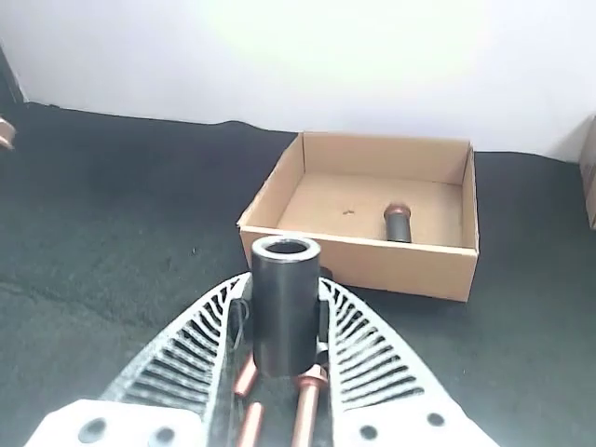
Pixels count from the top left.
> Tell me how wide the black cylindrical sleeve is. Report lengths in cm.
1.8
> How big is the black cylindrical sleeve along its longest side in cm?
3.9
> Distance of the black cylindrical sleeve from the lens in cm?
11.1
